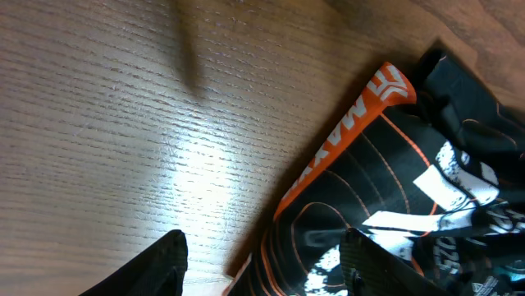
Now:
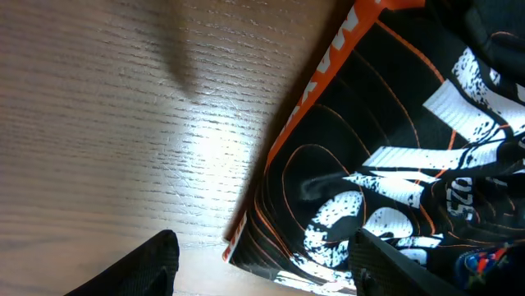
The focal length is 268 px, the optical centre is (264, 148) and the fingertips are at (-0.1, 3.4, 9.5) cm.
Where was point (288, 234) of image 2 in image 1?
[291, 276]
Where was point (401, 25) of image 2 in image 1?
[399, 121]
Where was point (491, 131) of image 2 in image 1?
[463, 203]
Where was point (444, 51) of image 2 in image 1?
[430, 143]
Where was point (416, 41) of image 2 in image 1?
[410, 134]
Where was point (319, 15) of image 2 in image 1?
[331, 95]
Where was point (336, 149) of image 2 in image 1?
[342, 209]
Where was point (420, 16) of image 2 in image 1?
[413, 114]
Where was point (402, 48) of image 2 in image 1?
[400, 138]
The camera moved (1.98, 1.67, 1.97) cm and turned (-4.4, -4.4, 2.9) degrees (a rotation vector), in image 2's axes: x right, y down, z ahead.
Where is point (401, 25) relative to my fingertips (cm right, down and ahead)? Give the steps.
Same point in image 1: (399, 121)
Lens distortion: small
With the camera's turn undone = (399, 121) rotated by (4.4, 4.4, -2.9) degrees = (426, 91)
Parallax in y = 91 - 25 = 66 px
Pixels from centre = 91 - 148 = -57 px
Depth = (focal length * move down - pixels from centre * move ahead) / parallax = (268 * 1.67 - (-57) * 1.97) / 66 = (447.56 - (-112.29)) / 66 = 559.85 / 66 = 8.5 cm
Right of the camera = (x - centre x) * depth / focal length = (401 - 264) * 8.5 / 268 = 4.3 cm
Down from the camera = (y - centre y) * depth / focal length = (25 - 148) * 8.5 / 268 = -3.9 cm
Offset = (right, down, depth) - fingertips = (4.3, -3.9, 8.5) - (-0.1, 3.4, 9.5) = (4.4, -7.3, -1.0) cm
Is that point where the fingertips would close? no
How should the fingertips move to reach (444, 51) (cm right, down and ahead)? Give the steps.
Same point in image 1: (430, 143)
Lens distortion: small
With the camera's turn undone = (430, 143) rotated by (4.4, 4.4, -2.9) degrees = (460, 112)
Parallax in y = 112 - 51 = 61 px
Pixels from centre = 112 - 148 = -36 px
Depth = (focal length * move down - pixels from centre * move ahead) / parallax = (268 * 1.67 - (-36) * 1.97) / 61 = (447.56 - (-70.92)) / 61 = 518.48 / 61 = 8.5 cm
Right of the camera = (x - centre x) * depth / focal length = (444 - 264) * 8.5 / 268 = 5.7 cm
Down from the camera = (y - centre y) * depth / focal length = (51 - 148) * 8.5 / 268 = -3.1 cm
Offset = (right, down, depth) - fingertips = (5.7, -3.1, 8.5) - (-0.1, 3.4, 9.5) = (5.8, -6.5, -1.0) cm
Is that point where the fingertips would close? no
